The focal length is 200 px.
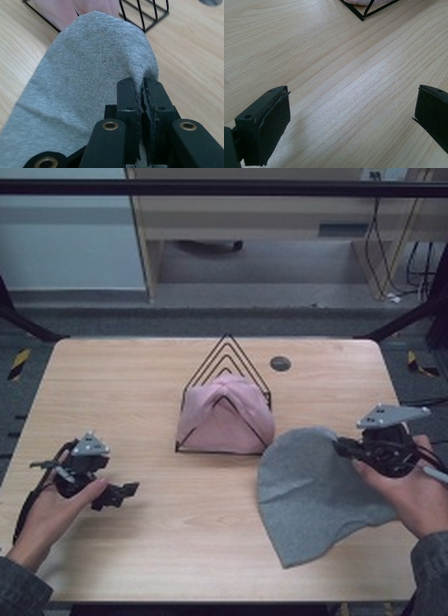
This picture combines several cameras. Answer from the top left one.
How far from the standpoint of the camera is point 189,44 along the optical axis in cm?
29.9

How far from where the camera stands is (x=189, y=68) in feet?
0.91

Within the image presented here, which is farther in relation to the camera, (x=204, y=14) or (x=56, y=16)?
(x=204, y=14)

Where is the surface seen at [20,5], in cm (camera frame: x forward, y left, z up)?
(33.2, 15.2, 13.0)

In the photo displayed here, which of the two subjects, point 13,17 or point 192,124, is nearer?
point 192,124

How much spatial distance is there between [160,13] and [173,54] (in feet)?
0.28

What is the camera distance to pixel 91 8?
20.5cm

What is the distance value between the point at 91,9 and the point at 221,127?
0.682 ft

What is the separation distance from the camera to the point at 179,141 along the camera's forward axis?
6.1cm

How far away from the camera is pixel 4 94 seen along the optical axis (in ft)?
0.83

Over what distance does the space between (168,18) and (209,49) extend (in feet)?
0.28

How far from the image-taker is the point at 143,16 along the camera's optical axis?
323mm

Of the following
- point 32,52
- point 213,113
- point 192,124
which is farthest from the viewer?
point 32,52

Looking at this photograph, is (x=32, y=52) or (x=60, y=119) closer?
(x=60, y=119)

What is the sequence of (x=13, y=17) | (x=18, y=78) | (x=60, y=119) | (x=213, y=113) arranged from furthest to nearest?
(x=13, y=17) > (x=18, y=78) > (x=213, y=113) > (x=60, y=119)

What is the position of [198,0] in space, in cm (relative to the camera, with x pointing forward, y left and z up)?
(34.9, -15.7, 15.2)

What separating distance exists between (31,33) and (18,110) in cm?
12.8

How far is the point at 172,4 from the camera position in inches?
13.42

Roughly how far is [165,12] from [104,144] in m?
0.32

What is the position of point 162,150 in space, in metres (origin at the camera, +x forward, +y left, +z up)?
(0.076, -0.020, -0.026)

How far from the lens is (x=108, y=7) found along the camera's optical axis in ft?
0.68

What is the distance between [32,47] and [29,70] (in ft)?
0.13

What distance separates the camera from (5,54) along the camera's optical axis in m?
0.28
